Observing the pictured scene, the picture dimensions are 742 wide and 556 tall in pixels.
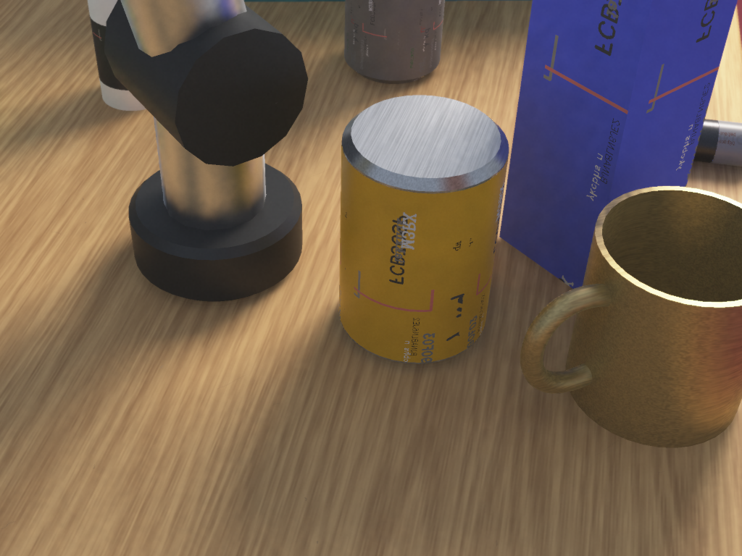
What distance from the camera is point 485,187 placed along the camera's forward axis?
1.494 feet

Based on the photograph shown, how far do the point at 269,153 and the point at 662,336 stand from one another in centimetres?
29.4

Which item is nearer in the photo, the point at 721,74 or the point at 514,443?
the point at 514,443

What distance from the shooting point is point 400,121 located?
47.8 cm

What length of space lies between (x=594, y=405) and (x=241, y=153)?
7.86 inches

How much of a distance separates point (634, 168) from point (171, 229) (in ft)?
0.751

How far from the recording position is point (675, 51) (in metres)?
0.481

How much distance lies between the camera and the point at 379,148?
46.1cm

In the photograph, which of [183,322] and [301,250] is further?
[301,250]

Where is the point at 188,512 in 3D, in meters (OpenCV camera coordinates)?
(-0.076, 0.098, 0.447)

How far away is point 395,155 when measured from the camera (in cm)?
45.7

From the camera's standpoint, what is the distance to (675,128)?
52.0 centimetres

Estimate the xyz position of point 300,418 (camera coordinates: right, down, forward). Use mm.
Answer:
(-32, 64, 489)

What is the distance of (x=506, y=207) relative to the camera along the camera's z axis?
578 millimetres

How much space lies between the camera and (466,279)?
1.592ft

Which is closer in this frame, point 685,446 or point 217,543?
point 217,543

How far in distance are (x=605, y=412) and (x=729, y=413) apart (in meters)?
0.055
